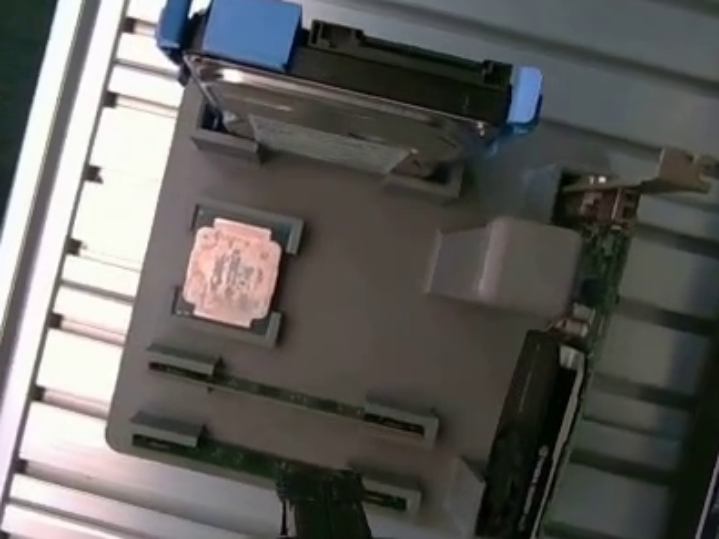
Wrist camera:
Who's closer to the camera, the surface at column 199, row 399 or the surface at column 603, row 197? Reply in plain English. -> Of the surface at column 199, row 399 and the surface at column 603, row 197, nearest the camera position is the surface at column 603, row 197.
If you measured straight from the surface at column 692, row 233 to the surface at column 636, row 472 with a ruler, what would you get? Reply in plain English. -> The actual distance between the surface at column 692, row 233 and the surface at column 636, row 472 is close to 12.5 centimetres.
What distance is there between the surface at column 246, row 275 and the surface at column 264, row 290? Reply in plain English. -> The surface at column 264, row 290 lies at a distance from the surface at column 246, row 275 of about 1.1 centimetres.
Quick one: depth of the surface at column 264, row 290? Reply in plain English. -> In this image, the depth of the surface at column 264, row 290 is roughly 34.7 centimetres.
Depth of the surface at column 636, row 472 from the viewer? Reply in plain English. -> The surface at column 636, row 472 appears at a camera distance of 38.4 centimetres.
